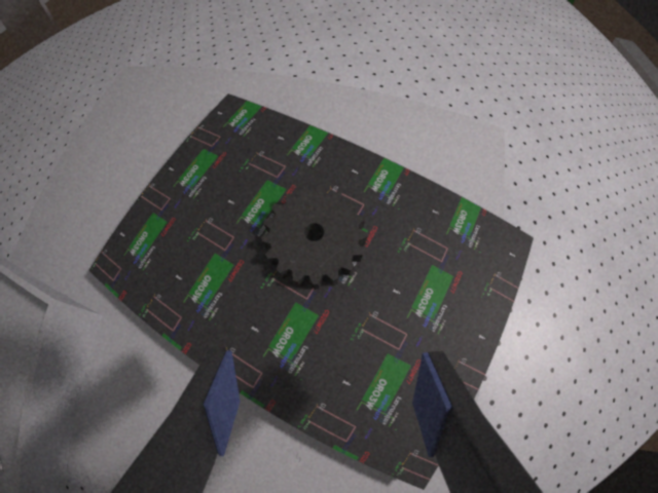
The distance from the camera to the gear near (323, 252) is 6.7 in.
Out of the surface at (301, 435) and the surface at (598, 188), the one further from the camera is the surface at (598, 188).
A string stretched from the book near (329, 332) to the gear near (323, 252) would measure 1.6 in.
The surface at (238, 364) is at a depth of 6.4 in.
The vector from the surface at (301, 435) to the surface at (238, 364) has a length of 2.2 in.
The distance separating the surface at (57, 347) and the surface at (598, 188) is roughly 16.8 in.
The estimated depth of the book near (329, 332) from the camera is 6.6 in.
